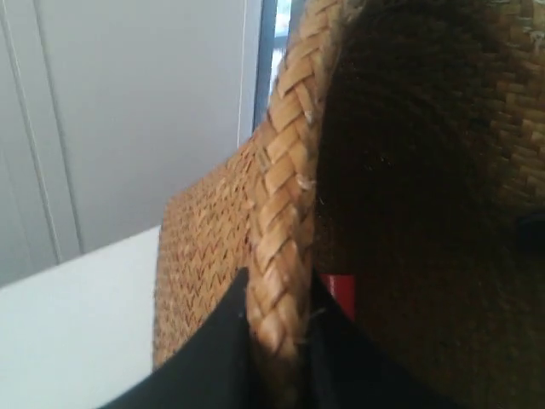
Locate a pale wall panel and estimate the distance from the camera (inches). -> (129, 111), 39.4 inches
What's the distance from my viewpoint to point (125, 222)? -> ~43.9 inches
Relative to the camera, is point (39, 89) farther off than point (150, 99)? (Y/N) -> N
